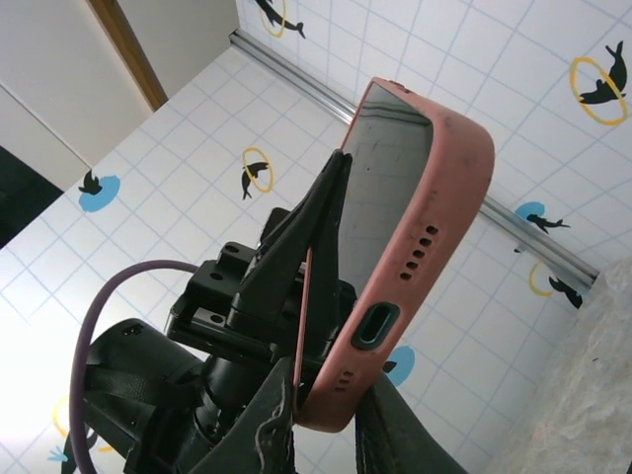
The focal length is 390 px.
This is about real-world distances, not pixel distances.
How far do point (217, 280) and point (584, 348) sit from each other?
62.8cm

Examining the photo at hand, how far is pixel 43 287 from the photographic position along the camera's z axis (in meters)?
0.744

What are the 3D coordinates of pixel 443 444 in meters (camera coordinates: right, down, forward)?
(0.218, 0.364, 0.673)

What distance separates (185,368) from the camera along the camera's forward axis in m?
0.227

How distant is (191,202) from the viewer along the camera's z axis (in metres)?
0.805

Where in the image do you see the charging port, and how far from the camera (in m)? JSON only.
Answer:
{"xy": [375, 324], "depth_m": 0.070}

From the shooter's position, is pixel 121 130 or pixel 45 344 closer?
pixel 45 344

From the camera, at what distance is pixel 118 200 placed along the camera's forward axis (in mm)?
800

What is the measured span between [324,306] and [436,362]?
628mm

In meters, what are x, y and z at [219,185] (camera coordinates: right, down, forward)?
(-0.212, -0.111, 0.820)

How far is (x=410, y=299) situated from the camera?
0.219 ft

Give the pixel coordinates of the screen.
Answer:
(381, 188)

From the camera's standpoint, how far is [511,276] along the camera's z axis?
77.8 cm

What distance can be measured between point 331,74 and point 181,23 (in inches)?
62.78

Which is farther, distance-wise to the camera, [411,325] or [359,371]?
[411,325]

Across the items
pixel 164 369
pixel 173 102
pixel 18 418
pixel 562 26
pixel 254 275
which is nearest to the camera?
pixel 254 275

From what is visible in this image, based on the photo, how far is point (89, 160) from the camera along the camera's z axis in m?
2.176

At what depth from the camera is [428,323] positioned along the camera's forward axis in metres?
0.742

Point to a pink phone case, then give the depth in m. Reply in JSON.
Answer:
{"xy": [434, 227], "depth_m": 0.061}

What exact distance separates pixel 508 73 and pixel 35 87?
196.0 centimetres
